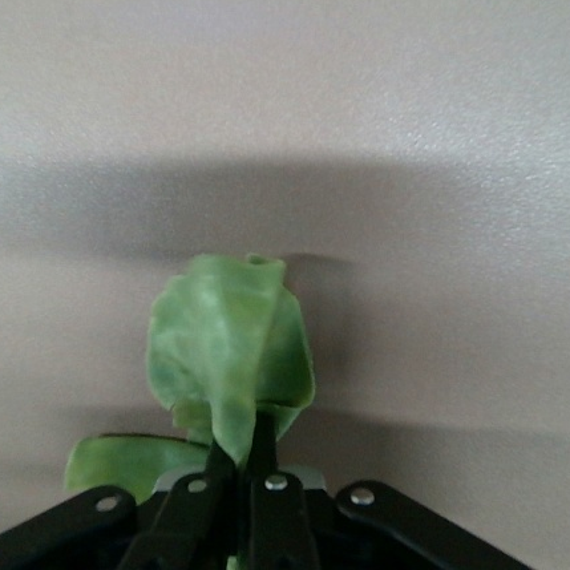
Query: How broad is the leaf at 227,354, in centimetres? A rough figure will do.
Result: Maybe 5 centimetres.
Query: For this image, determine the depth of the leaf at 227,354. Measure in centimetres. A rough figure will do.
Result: 14 centimetres.
